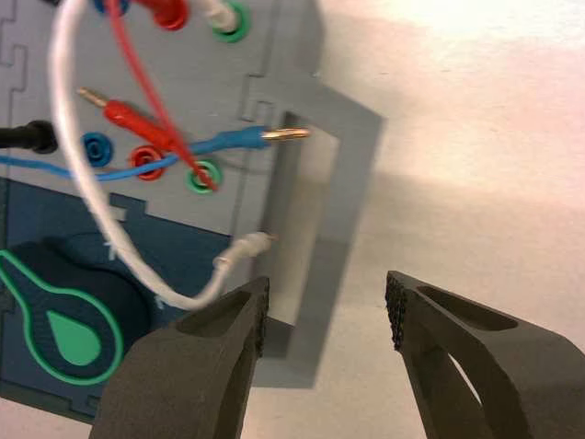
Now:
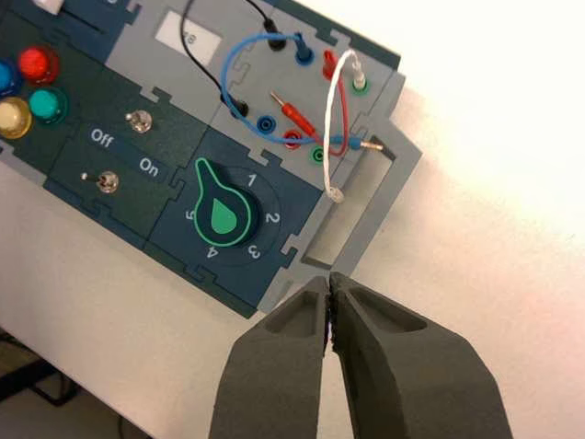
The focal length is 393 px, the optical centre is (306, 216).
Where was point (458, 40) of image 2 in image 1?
out of view
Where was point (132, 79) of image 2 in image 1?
out of view
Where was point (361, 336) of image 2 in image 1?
on the gripper
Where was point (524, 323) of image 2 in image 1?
[429, 219]
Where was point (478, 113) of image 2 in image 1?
out of view
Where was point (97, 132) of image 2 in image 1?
out of view
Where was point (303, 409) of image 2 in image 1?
on the gripper
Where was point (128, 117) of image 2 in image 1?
out of view
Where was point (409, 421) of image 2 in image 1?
on the gripper
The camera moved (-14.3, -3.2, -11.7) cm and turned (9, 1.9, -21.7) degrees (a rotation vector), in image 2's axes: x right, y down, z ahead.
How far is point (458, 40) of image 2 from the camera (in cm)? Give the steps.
In image 1: out of view, so can't triangulate
Estimated depth ≈ 35.3 cm
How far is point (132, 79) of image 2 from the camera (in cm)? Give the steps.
In image 1: out of view, so can't triangulate
Estimated depth ≈ 29.9 cm
